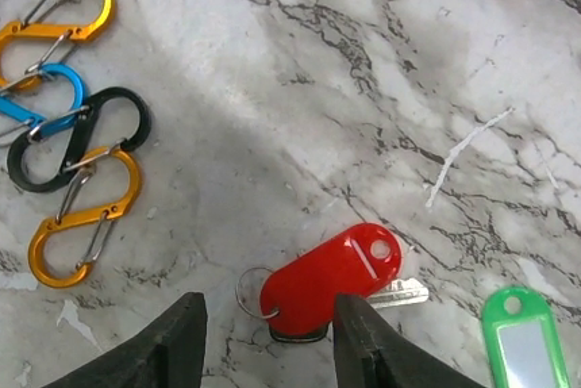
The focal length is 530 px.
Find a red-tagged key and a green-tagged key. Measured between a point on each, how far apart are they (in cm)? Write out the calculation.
Red-tagged key: at (331, 279), depth ~ 16.9 cm
Green-tagged key: at (523, 350), depth ~ 16.8 cm
Offset across the image ~ 6.5 cm
Depth offset = 16.9 - 16.8 = 0.1 cm
Straight-line distance = sqrt(offset across the image**2 + depth offset**2) = sqrt(6.5**2 + 0.1**2) = 6.5 cm
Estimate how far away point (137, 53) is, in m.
0.183
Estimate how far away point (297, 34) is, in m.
0.180
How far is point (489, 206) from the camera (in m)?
0.173
